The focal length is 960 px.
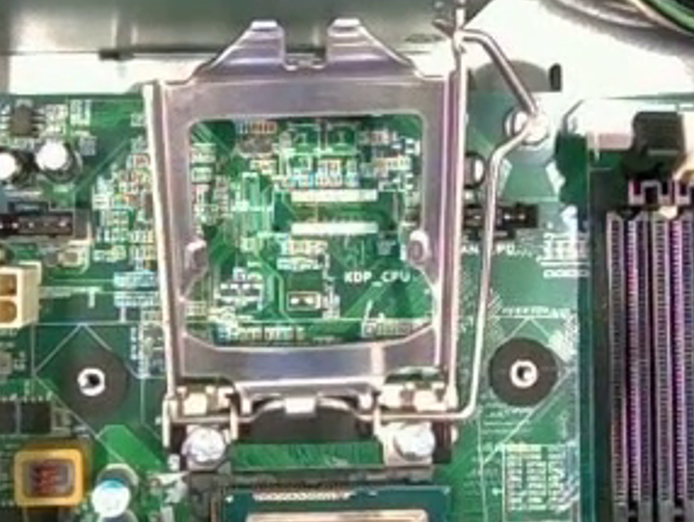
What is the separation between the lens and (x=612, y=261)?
17.2cm

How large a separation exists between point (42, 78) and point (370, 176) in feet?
0.201

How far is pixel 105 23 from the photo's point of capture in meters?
0.145

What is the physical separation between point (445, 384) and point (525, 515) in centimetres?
3.0

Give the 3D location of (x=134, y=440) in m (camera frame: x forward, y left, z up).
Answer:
(0.167, 0.037, -0.031)

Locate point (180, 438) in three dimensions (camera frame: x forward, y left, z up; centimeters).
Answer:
(16.6, 2.9, -3.0)

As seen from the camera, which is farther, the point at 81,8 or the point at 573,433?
the point at 573,433

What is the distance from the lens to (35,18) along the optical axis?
0.141m

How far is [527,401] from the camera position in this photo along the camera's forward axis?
0.174m

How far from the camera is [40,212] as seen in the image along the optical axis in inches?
6.33

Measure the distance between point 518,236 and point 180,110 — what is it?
0.216 ft

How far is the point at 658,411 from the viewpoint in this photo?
6.78 inches

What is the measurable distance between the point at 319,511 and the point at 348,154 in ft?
0.201

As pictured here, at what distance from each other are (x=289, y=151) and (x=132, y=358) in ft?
0.148

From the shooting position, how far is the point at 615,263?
0.563 feet

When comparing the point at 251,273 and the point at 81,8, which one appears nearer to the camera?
the point at 81,8

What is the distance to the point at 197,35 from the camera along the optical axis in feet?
0.515

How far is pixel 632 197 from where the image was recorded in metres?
0.162

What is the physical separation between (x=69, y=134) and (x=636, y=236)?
0.330 feet

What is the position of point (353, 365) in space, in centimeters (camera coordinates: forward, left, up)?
(16.5, -0.1, -1.8)

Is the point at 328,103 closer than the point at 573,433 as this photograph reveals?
Yes
